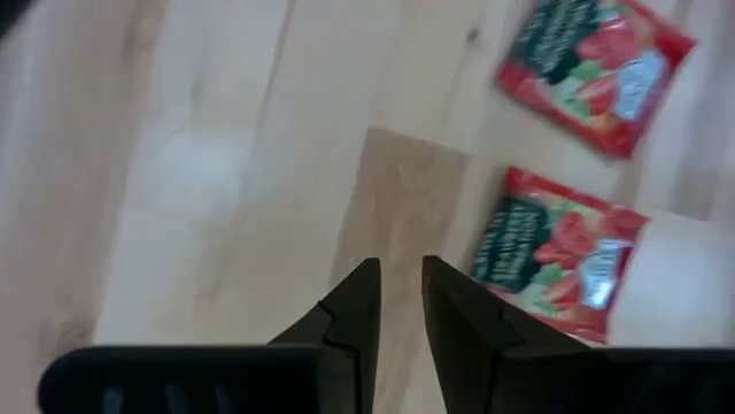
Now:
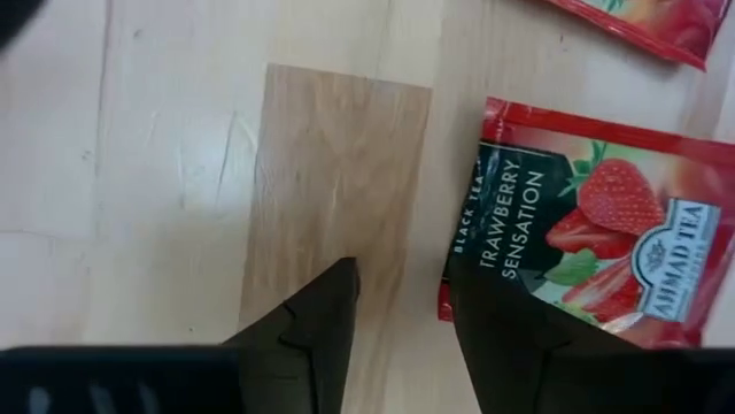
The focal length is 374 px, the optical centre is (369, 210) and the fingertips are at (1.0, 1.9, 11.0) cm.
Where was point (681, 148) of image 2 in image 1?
[606, 208]
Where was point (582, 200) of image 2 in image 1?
[555, 233]
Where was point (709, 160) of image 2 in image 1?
[620, 217]
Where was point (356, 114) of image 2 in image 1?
[423, 166]
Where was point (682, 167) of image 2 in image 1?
[607, 219]
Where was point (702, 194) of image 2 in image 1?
[616, 236]
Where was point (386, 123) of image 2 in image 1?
[441, 174]
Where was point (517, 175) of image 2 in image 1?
[522, 214]
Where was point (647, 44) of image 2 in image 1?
[598, 143]
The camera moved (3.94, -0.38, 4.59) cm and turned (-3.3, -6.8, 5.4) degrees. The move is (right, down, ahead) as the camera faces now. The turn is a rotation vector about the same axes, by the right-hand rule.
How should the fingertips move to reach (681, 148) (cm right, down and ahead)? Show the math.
Match in image 1: (606, 208)
Lens distortion: small, but the parallax is too slight for a reliable depth
Depth by eye ≈ 9.3 cm
Right of the camera = (x − centre x) × depth ÷ focal length = (681 − 369) × 9.3 ÷ 374 = 7.8 cm
Down from the camera = (y − centre y) × depth ÷ focal length = (148 − 210) × 9.3 ÷ 374 = -1.5 cm
Offset = (right, down, depth) − fingertips = (7.8, -1.5, 9.3) − (1.0, 1.9, 11.0) = (6.8, -3.4, -1.7) cm
Between the fingers? no
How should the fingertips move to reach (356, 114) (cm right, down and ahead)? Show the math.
Match in image 1: (423, 166)
Lens distortion: small
With the camera's turn undone = (423, 166) rotated by (3.3, 6.8, -5.4) degrees = (464, 135)
Shift in x = 464 − 356 = 108 px
Pixels from centre = 464 − 369 = 95 px
Depth = (focal length × move right − pixels from centre × move ahead) ÷ shift = (374 × 3.94 − 95 × 4.59) ÷ 108 = (1473.56 − 436.05) ÷ 108 = 1037.51 ÷ 108 = 9.6 cm
Right of the camera = (x − centre x) × depth ÷ focal length = (356 − 369) × 9.6 ÷ 374 = -0.3 cm
Down from the camera = (y − centre y) × depth ÷ focal length = (114 − 210) × 9.6 ÷ 374 = -2.5 cm
Offset = (right, down, depth) − fingertips = (-0.3, -2.5, 9.6) − (1.0, 1.9, 11.0) = (-1.3, -4.4, -1.4) cm
Between the fingers? no
